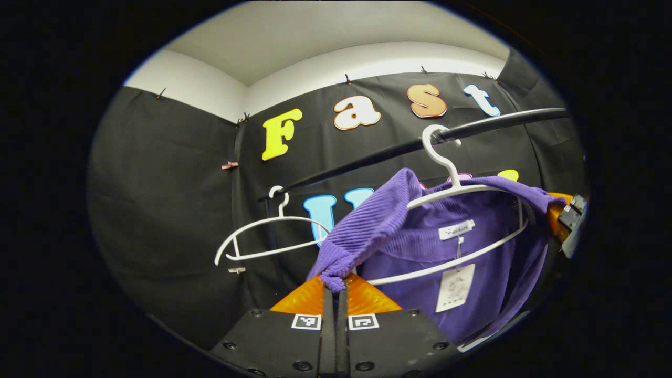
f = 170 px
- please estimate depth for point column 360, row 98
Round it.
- About 31 inches.
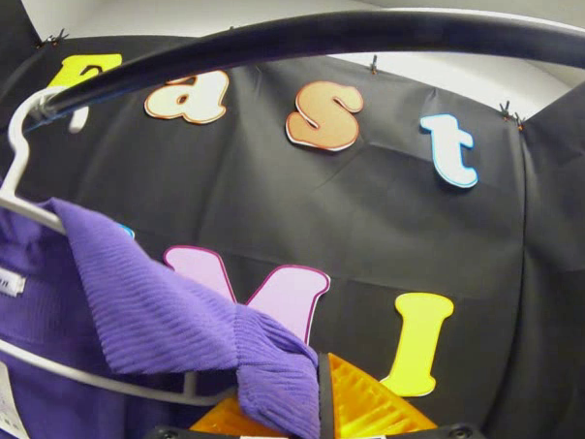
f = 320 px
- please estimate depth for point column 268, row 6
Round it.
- About 52 inches.
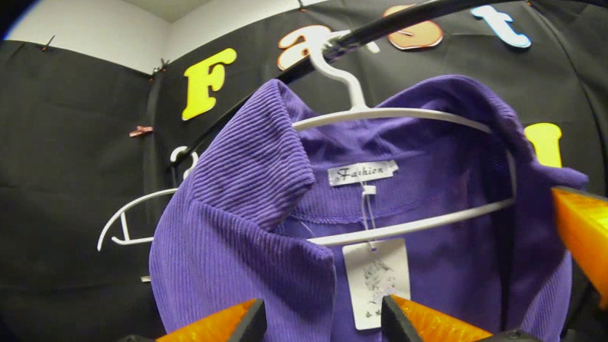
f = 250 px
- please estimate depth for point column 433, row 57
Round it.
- About 25 inches.
